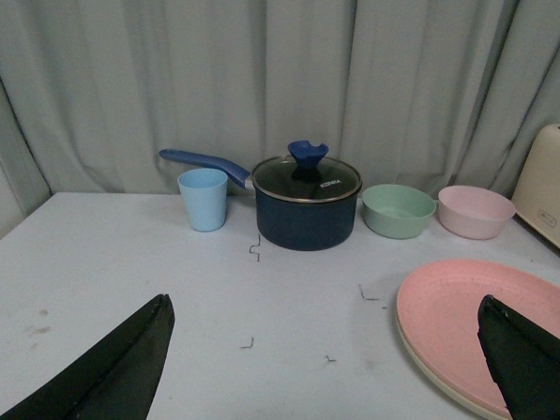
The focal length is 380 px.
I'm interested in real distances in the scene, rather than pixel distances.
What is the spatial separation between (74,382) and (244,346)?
35.8cm

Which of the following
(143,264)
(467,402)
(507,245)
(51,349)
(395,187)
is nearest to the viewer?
(467,402)

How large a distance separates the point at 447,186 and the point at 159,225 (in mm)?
523

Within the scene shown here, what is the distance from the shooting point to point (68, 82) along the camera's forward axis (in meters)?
0.59

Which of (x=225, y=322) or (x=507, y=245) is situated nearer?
(x=225, y=322)

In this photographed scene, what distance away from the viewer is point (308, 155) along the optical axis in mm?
549

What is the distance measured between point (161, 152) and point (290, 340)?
15.69 inches

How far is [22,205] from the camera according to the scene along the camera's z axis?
0.64m

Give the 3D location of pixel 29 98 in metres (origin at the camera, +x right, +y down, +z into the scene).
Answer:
(-0.398, -0.176, 0.598)

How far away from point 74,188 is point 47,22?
0.29 meters

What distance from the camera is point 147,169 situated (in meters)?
0.67

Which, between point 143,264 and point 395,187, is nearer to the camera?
point 143,264

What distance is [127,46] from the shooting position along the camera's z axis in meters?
0.55

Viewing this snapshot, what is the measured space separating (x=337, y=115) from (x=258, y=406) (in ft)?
1.45

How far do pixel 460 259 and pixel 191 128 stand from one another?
450 millimetres

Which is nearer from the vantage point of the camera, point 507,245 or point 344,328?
point 344,328

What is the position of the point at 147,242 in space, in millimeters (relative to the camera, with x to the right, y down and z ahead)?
(-206, 51, 585)

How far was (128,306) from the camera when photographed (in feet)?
1.51

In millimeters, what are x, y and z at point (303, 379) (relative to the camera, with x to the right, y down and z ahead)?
(23, 169, 368)

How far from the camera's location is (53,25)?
1.790 ft

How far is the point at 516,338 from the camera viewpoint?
0.275 ft

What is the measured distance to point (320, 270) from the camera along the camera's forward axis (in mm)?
527

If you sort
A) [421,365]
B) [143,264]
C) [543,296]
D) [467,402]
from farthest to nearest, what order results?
1. [143,264]
2. [543,296]
3. [421,365]
4. [467,402]
